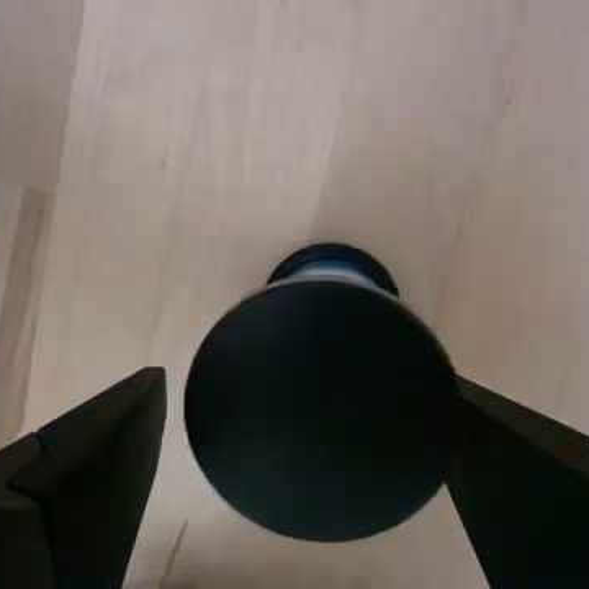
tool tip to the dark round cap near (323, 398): 20 mm
